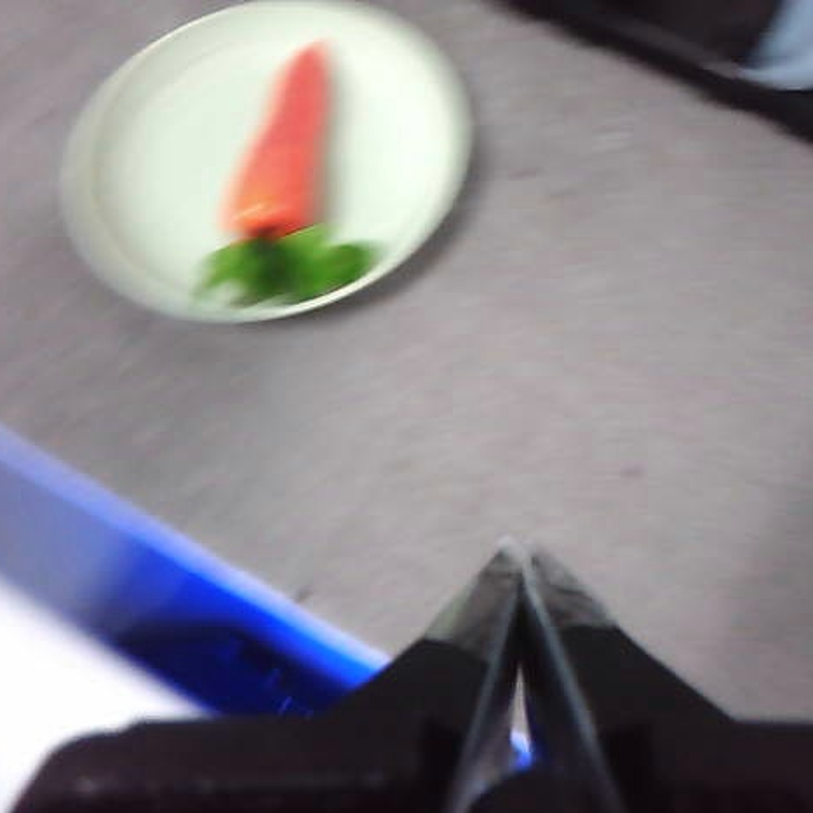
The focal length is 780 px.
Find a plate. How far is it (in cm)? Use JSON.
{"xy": [157, 143], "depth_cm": 44.4}
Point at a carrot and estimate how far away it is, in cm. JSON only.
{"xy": [270, 204], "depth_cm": 38.7}
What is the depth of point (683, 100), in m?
0.461
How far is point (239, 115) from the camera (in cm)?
45.3
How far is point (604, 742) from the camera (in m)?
0.073
